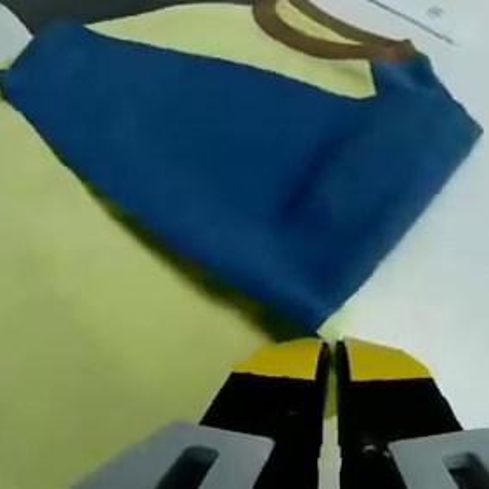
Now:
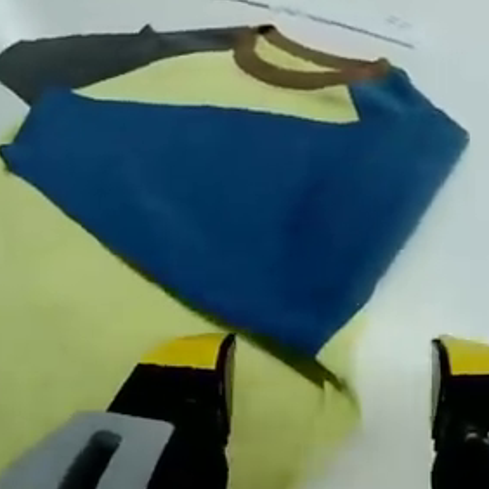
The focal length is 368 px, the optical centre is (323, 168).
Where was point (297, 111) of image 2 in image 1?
[313, 79]
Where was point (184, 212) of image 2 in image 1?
[181, 165]
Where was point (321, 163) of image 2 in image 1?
[331, 136]
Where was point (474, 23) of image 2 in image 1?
out of view
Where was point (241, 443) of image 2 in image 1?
hidden
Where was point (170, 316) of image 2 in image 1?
[154, 271]
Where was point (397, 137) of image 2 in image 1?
[412, 123]
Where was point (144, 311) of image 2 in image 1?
[125, 264]
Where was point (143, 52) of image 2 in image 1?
out of view
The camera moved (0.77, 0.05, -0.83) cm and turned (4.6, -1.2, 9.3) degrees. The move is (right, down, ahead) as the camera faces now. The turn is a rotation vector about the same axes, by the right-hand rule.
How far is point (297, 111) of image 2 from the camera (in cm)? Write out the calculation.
In image 1: (313, 79)
Lens distortion: small
With the camera's turn undone = (313, 79) rotated by (-4.6, 1.2, -9.3) degrees = (309, 112)
Parallax in x = 309 - 297 = 12 px
Pixels from centre = 309 - 323 = -14 px
Depth = (focal length · move right - pixels from centre · move ahead) / parallax = (368 · 0.77 - (-14) · (-0.83)) / 12 = (283.36 - 11.62) / 12 = 271.74 / 12 = 22.6 cm
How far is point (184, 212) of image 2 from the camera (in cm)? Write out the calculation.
In image 1: (181, 165)
Lens distortion: too large to triangulate
Depth by eye ≈ 18.3 cm
